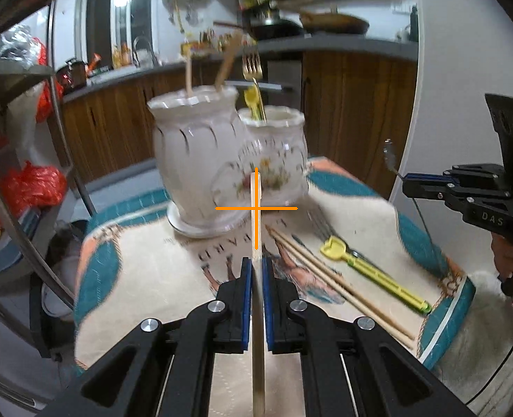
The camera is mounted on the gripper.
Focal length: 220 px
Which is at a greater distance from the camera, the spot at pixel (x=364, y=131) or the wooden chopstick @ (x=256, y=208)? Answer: spot at pixel (x=364, y=131)
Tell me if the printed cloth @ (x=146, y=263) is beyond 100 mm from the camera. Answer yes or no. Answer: yes
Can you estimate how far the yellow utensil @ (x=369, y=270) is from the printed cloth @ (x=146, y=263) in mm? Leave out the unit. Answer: 233
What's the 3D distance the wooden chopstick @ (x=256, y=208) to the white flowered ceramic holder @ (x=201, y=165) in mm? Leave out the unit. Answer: 61
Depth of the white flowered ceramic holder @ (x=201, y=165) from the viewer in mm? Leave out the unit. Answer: 174
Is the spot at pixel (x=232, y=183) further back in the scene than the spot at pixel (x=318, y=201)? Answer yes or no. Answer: no
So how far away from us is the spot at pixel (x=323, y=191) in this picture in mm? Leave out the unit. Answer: 314
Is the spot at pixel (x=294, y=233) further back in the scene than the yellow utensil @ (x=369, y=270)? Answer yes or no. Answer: yes
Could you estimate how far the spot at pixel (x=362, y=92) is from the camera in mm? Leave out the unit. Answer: 453
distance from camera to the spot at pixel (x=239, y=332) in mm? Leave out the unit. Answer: 68
